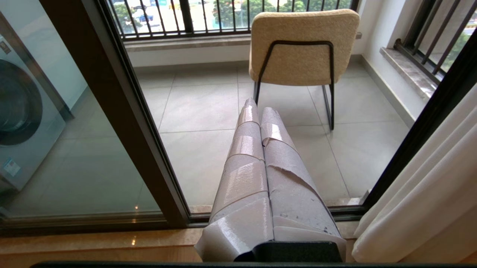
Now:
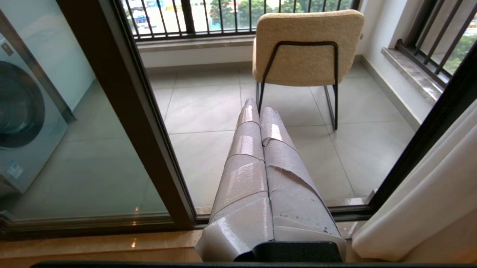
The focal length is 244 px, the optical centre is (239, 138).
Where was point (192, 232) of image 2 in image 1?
[185, 231]
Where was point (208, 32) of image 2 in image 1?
[206, 31]
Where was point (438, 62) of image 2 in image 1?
[436, 62]
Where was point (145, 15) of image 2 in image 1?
[144, 14]
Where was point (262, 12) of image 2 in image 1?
[260, 11]
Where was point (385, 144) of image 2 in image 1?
[381, 144]
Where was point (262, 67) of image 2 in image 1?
[258, 66]
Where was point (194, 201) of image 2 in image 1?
[188, 200]
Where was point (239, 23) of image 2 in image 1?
[241, 22]
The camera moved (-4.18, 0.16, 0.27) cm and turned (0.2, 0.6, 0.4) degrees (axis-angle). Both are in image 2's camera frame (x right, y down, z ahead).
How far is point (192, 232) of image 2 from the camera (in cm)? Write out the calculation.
In image 1: (185, 231)
Lens distortion: small
Without the rotation = (185, 231) rotated by (-0.2, -0.6, -0.4) degrees = (183, 233)
Disparity in x = 183 - 192 = -9 px, too small to triangulate
Depth by eye: about 118.4 cm
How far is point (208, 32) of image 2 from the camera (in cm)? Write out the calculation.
In image 1: (206, 31)
Lens distortion: small
Without the rotation = (206, 31) rotated by (-0.2, -0.6, -0.4) degrees = (203, 32)
Disparity in x = 203 - 208 = -5 px, too small to triangulate
Depth by eye: about 217.4 cm
